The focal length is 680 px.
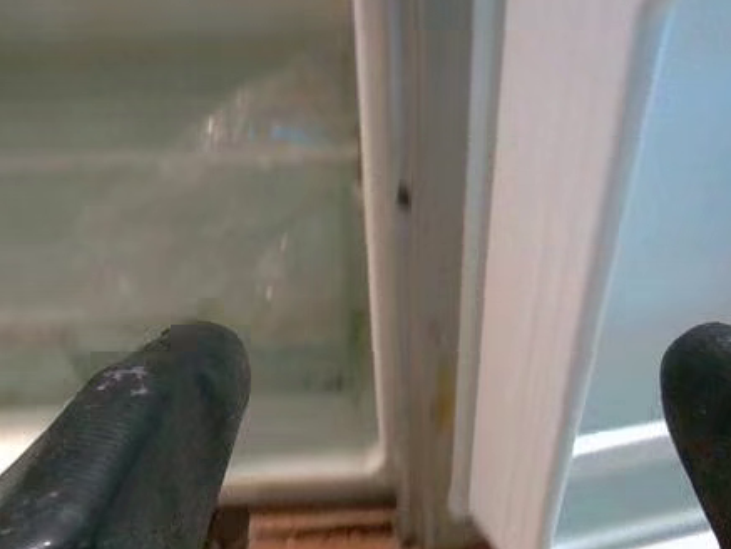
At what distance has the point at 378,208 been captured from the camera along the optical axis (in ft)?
1.114

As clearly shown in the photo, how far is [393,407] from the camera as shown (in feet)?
1.361

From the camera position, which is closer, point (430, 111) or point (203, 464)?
point (203, 464)

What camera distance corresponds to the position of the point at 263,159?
1.454 feet

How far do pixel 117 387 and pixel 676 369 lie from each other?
74 mm

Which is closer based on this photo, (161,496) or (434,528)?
(161,496)

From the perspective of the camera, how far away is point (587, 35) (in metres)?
0.219

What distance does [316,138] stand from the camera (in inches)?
17.01

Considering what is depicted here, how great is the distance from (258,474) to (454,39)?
0.363 m

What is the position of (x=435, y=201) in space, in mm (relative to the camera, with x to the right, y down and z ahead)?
(33, -34, 319)

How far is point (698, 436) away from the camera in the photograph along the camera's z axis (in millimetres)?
87

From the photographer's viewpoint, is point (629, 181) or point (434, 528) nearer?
point (629, 181)

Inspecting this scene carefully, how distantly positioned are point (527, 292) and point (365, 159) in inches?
4.10

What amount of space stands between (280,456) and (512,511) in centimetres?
21.7

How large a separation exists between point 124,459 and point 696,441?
0.234ft

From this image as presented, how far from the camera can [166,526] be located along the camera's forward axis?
0.071 metres

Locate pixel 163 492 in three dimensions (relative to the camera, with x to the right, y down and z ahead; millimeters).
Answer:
(-20, 22, 70)

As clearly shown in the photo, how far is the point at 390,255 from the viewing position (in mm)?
348

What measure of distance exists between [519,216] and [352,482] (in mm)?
302

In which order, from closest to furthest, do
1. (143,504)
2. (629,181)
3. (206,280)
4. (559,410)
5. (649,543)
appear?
(143,504)
(629,181)
(559,410)
(649,543)
(206,280)

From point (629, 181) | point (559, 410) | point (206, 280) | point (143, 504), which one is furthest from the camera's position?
point (206, 280)

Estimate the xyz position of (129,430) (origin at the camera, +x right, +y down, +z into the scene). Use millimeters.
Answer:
(-23, 15, 67)

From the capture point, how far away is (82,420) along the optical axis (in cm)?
6.9
